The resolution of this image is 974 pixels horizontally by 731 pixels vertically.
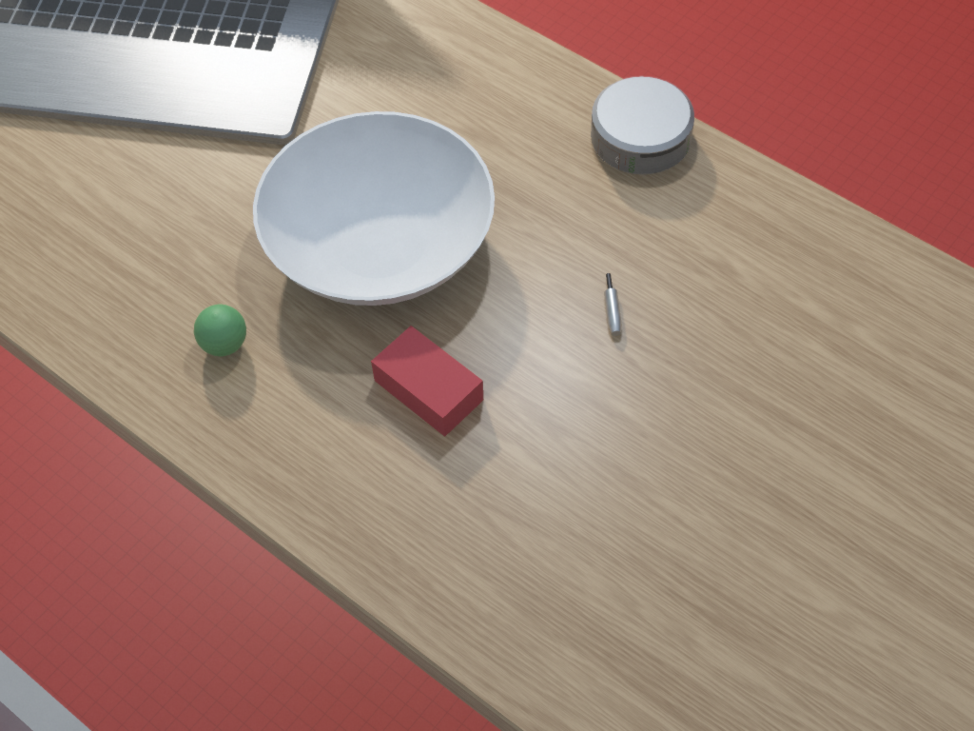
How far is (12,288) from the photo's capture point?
112.4cm

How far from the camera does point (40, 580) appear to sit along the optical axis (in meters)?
1.90

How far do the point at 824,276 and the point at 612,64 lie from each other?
1.35 meters

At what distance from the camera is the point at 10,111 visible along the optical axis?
122.2cm

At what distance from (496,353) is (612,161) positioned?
0.21 meters

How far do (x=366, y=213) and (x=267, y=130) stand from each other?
122 millimetres

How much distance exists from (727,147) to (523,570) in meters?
0.42

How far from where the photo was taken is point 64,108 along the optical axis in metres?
1.21

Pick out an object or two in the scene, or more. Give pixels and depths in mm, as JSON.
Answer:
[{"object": "can", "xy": [642, 125], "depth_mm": 1155}, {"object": "bowl", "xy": [374, 207], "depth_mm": 1154}]

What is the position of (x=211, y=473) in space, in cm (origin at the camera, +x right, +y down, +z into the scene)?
(-20.2, 7.9, 102.9)

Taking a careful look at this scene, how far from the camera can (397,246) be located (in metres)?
1.13

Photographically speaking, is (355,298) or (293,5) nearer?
(355,298)

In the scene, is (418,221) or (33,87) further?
(33,87)

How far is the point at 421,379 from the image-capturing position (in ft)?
3.40

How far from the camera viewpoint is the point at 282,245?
1.11 metres

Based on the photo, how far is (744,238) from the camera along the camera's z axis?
3.717ft

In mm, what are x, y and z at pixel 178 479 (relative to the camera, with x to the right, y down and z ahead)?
(-231, 85, 1050)

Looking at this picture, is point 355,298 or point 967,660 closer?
point 967,660
